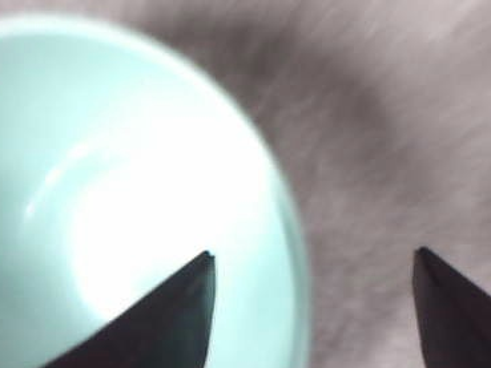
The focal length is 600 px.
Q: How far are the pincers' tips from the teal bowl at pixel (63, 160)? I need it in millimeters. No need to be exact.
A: About 89 mm
